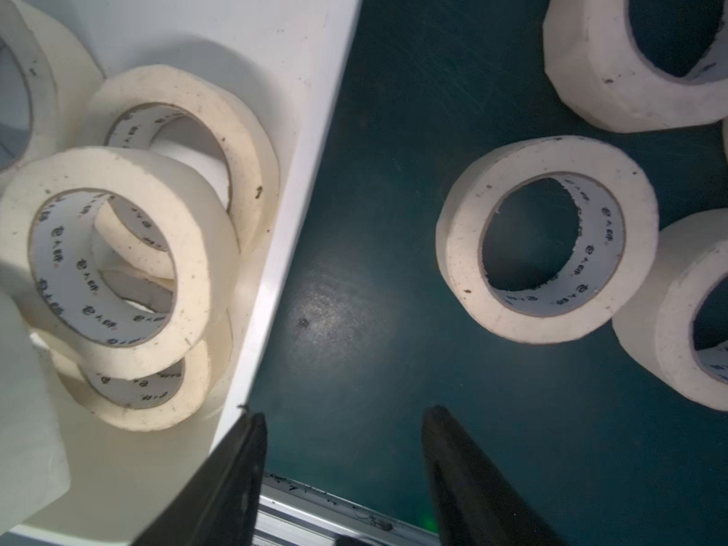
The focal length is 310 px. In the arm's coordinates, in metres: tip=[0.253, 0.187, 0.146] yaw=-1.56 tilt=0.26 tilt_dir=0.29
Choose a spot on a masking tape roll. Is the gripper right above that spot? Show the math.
Masking tape roll: at (126, 342)
Where the gripper would land: (350, 296)
Gap right in the image ≈ -0.124 m
Gap up in the image ≈ -0.008 m
Image right, in the arm's axes = (cos(yaw), sin(yaw)) = (cos(-1.56), sin(-1.56)) = (0.011, -1.000)
Image up, in the arm's axes = (-sin(yaw), cos(yaw)) = (1.000, 0.011)
Move = gap right · image right + gap up · image up = -0.124 · (0.011, -1.000) + (-0.008) · (1.000, 0.011) = (-0.009, 0.124) m
Target = tip + move = (0.253, 0.187) + (-0.009, 0.124) = (0.244, 0.311) m
Length of the move = √((-0.009)² + 0.124²) = 0.124 m
Lined up (within 0.02 m)? 0.124 ≥ 0.02, so no
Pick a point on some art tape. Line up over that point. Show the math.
Art tape: at (609, 84)
Where the gripper would land: (350, 296)
Gap right in the image ≈ 0.132 m
Gap up in the image ≈ 0.123 m
Image right, in the arm's axes = (cos(yaw), sin(yaw)) = (cos(-1.56), sin(-1.56)) = (0.011, -1.000)
Image up, in the arm's axes = (-sin(yaw), cos(yaw)) = (1.000, 0.011)
Move = gap right · image right + gap up · image up = 0.132 · (0.011, -1.000) + 0.123 · (1.000, 0.011) = (0.124, -0.131) m
Target = tip + move = (0.253, 0.187) + (0.124, -0.131) = (0.377, 0.056) m
Length of the move = √(0.124² + (-0.131)²) = 0.180 m
Lined up already (within 0.02 m)? 0.180 ≥ 0.02, so no
